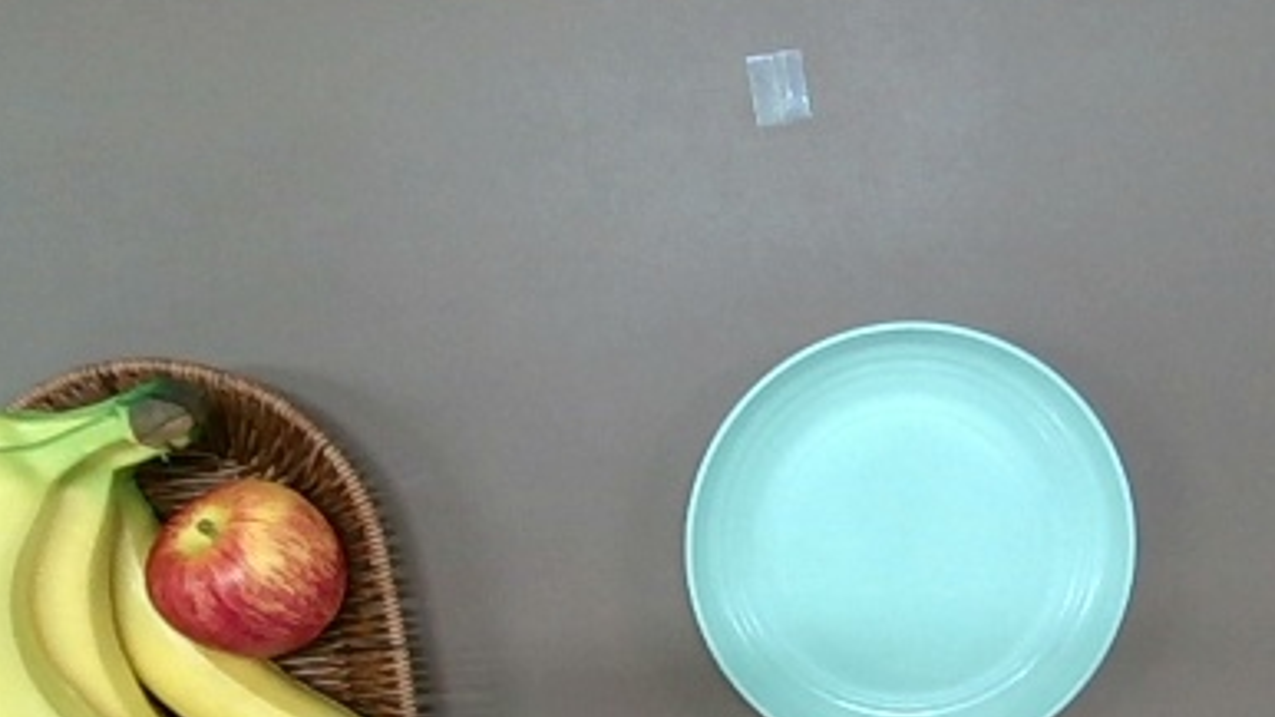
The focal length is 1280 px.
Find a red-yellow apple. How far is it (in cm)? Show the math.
Pixel: (249, 566)
Edge pixels: (167, 526), (335, 610)
Span in the image = sqrt((335 - 167)**2 + (610 - 526)**2) = 188 px
Actual span ~ 7.6 cm
Depth = focal length * actual span / span in the image = 1280 * 7.6 / 188 = 51.7 cm
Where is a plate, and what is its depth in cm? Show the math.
Pixel: (910, 523)
Edge pixels: (751, 705), (1069, 387)
Span in the image = sqrt((1069 - 751)**2 + (705 - 387)**2) = 450 px
Actual span ~ 19.8 cm
Depth = focal length * actual span / span in the image = 1280 * 19.8 / 450 = 56.3 cm
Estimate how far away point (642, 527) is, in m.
0.588
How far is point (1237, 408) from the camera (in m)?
0.575
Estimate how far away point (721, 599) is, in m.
0.573
